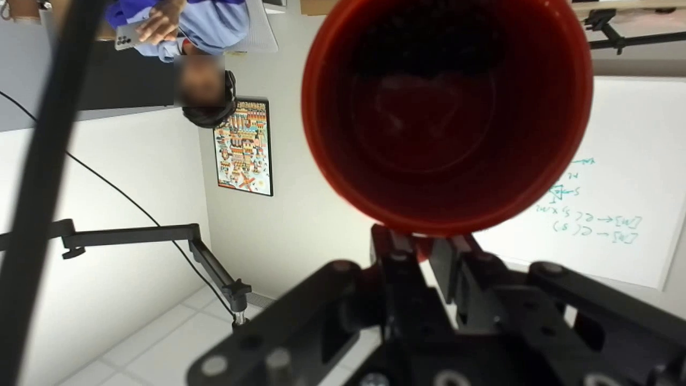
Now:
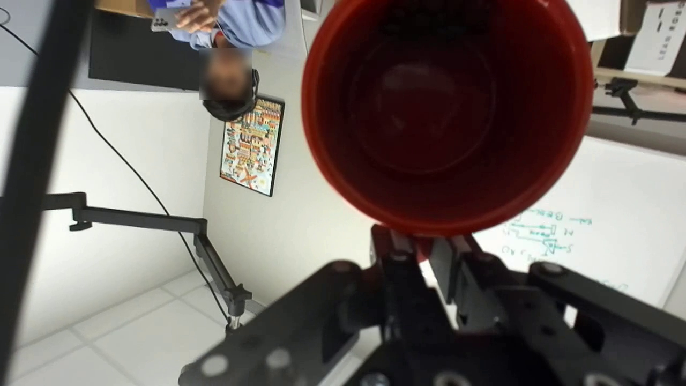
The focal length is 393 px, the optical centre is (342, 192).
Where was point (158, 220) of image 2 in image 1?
[149, 232]
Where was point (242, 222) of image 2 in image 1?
[248, 226]
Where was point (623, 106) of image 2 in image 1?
[605, 38]
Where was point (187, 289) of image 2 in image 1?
[207, 301]
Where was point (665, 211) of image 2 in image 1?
[667, 137]
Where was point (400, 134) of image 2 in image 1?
moved
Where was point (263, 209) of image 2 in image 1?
[266, 209]
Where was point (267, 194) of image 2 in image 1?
[267, 194]
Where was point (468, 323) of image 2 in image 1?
on the gripper
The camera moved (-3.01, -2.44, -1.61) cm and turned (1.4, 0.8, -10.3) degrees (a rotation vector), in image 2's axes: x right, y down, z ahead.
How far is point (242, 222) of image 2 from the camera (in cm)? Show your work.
In image 1: (248, 226)
Lens distortion: small
With the camera's turn undone = (248, 226) rotated by (-1.4, -0.8, 10.3) degrees = (237, 218)
Disparity in x = 237 − 242 = -5 px, too small to triangulate
Depth ≈ 268.8 cm
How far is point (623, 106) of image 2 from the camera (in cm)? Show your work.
In image 1: (605, 38)
Lens distortion: small
With the camera's turn undone = (605, 38) rotated by (-1.4, -0.8, 10.3) degrees = (617, 98)
Disparity in y = 98 − 106 = -8 px, too small to triangulate
Depth ≈ 143.8 cm
